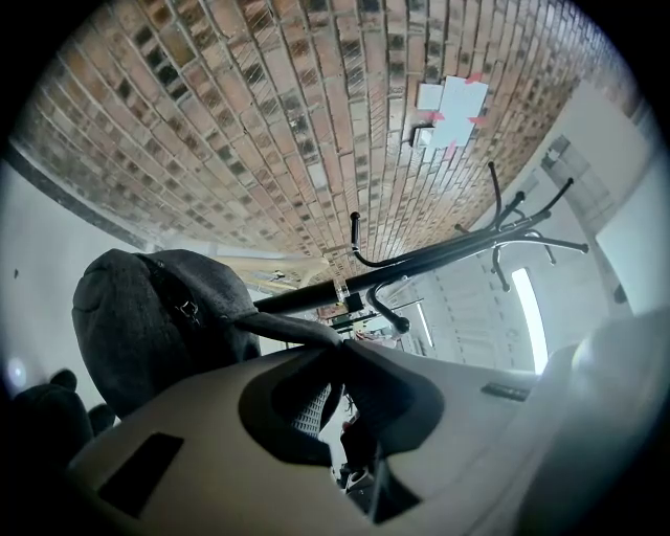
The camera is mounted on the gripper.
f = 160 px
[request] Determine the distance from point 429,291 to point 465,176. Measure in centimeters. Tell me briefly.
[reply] I get 335.7 centimeters.
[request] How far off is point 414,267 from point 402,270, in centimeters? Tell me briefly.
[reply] About 2.4 centimeters, straight-line.
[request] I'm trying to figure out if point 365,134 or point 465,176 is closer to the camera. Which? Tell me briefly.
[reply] point 365,134
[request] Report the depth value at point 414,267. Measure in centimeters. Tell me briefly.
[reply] It's about 28.2 centimeters away.
